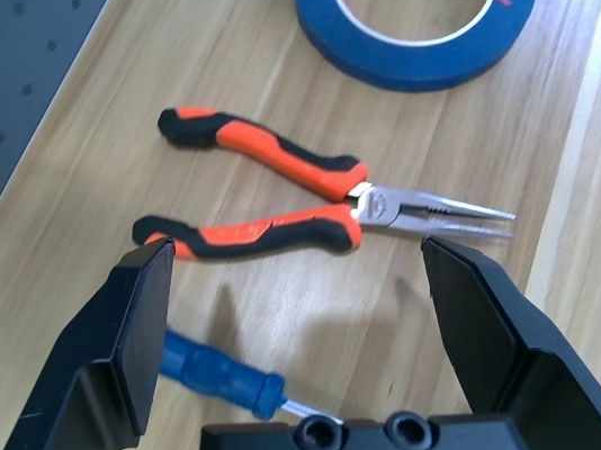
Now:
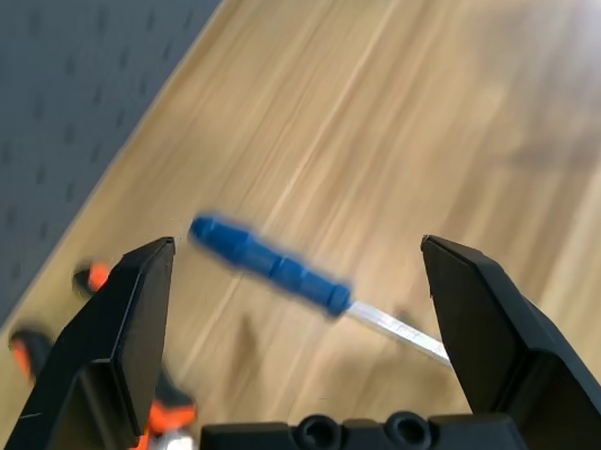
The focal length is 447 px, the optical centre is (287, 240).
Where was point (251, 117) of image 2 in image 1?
[147, 165]
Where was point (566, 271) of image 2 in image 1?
hidden
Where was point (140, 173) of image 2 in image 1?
[12, 249]
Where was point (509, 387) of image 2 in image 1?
on the gripper
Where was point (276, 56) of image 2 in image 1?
[172, 84]
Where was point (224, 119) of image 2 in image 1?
[113, 171]
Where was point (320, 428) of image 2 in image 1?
on the gripper
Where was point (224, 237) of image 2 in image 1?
hidden
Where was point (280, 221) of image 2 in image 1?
[193, 296]
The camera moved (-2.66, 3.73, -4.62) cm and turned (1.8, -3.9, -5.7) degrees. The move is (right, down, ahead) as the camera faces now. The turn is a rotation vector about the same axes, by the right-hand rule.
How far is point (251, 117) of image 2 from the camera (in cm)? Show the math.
Match in image 1: (147, 165)
Lens distortion: small
With the camera's turn undone = (147, 165) rotated by (-1.8, 3.9, 5.7) degrees = (188, 169)
Parallax in x = 188 - 251 = -63 px
Pixels from centre = 188 - 287 = -99 px
Depth = (focal length * move right - pixels from centre * move ahead) / parallax = (447 * (-2.66) - (-99) * (-4.62)) / (-63) = (-1189.02 - 457.38) / (-63) = -1646.4 / (-63) = 26.1 cm
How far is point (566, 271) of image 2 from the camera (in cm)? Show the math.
Match in image 1: hidden, so can't triangulate
Depth ~ 21.2 cm
